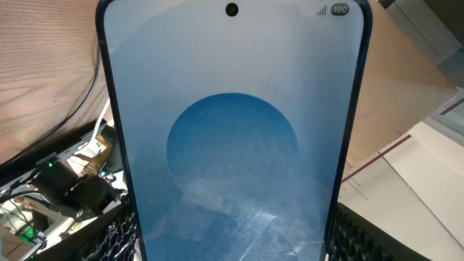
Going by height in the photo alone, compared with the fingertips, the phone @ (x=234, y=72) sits higher.
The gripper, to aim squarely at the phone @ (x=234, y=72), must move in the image up.
